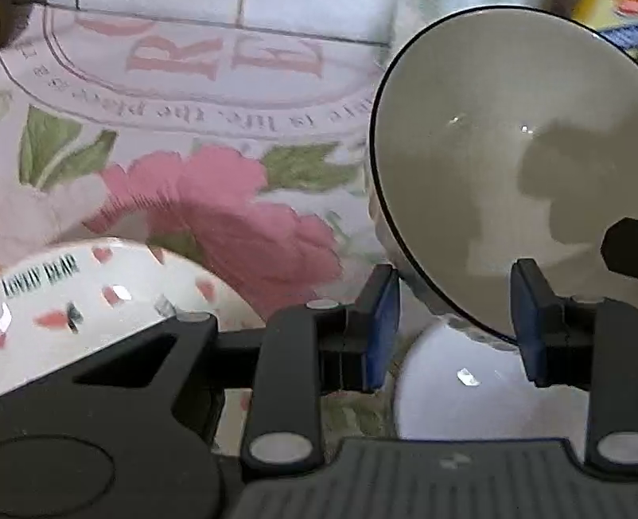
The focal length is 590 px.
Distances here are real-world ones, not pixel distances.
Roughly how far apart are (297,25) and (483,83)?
1.084 ft

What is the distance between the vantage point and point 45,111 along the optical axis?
40.5cm

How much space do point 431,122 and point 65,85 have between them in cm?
34.1

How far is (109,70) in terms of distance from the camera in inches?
16.97

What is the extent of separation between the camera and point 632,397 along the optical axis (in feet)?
0.226

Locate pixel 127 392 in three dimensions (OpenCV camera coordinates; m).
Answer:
(-0.027, 0.019, 0.078)

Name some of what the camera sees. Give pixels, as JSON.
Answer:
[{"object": "white bowl", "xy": [483, 396]}]

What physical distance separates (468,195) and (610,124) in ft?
0.194

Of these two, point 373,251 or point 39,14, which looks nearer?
point 373,251

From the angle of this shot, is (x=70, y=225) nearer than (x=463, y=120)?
No

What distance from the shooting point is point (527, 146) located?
19.8 centimetres

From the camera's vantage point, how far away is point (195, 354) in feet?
0.298

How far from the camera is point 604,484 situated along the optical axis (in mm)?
55

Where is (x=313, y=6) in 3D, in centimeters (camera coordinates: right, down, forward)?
(-1.0, -20.7, 46.4)

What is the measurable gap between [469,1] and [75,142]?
31.1 cm

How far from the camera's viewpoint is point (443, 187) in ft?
0.621

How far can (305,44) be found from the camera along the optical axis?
0.473 meters

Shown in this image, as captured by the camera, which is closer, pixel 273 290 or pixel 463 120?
pixel 463 120
